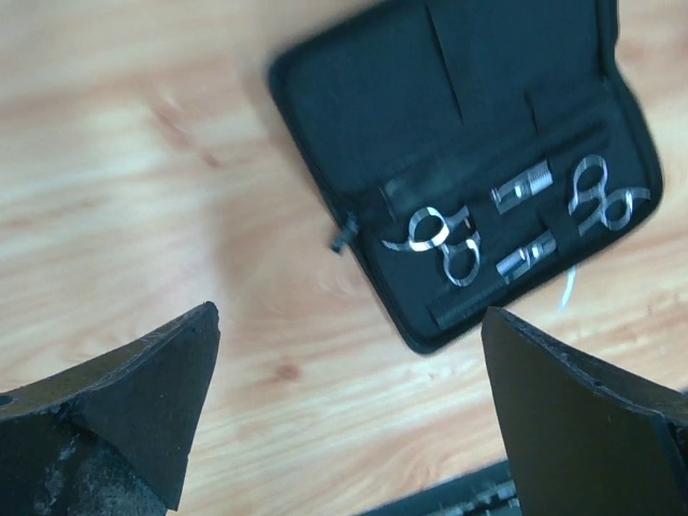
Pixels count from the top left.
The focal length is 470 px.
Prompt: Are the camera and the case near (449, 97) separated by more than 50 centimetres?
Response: no

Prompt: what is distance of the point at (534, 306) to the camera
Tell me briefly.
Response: The scene depth at the point at (534, 306) is 33.1 centimetres.

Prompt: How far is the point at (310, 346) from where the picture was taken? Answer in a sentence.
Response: From the lens, the point at (310, 346) is about 30.6 centimetres away.

